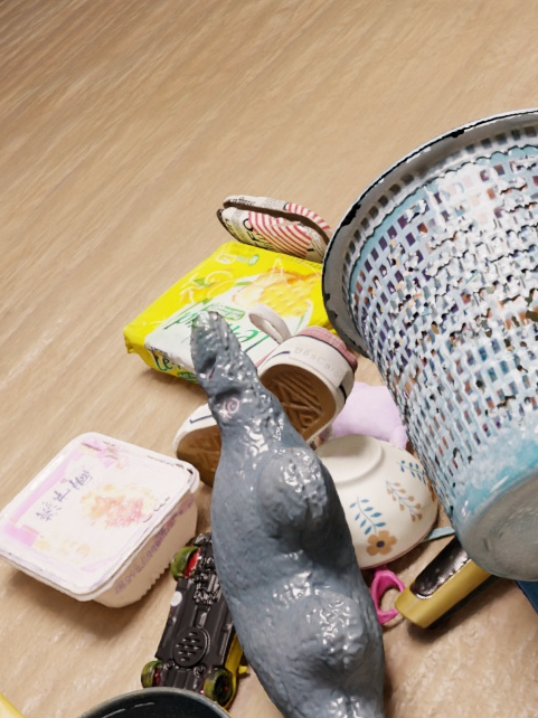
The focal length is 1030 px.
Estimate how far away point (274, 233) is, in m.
1.00
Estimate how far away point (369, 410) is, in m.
0.83
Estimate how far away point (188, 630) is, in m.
0.71
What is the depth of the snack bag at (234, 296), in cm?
98.0
